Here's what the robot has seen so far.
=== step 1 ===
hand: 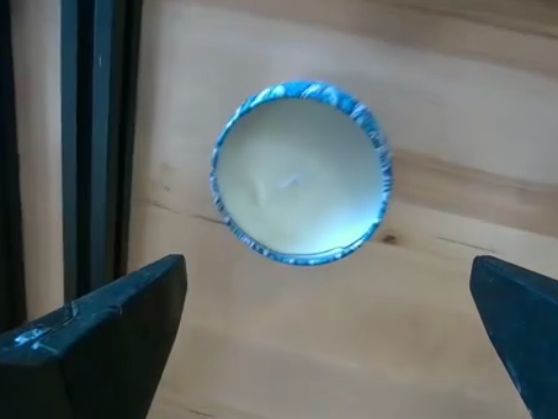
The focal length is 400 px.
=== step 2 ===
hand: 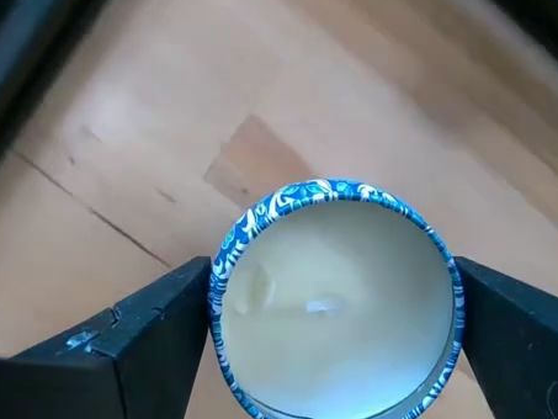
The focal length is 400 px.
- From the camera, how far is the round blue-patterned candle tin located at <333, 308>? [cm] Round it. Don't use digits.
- ten centimetres
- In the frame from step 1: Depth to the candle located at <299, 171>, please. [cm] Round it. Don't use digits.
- thirteen centimetres
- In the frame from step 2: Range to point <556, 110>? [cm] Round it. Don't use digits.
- twelve centimetres
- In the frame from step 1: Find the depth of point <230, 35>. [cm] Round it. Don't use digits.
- fifteen centimetres
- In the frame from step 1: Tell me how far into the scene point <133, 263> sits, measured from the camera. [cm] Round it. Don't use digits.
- nineteen centimetres
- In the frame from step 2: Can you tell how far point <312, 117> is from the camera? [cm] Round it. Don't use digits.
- twelve centimetres
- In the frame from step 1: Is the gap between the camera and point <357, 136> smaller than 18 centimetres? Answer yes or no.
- yes
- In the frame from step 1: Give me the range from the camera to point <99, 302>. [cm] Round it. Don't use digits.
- eight centimetres
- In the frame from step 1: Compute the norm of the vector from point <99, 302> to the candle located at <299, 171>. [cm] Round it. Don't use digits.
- seven centimetres
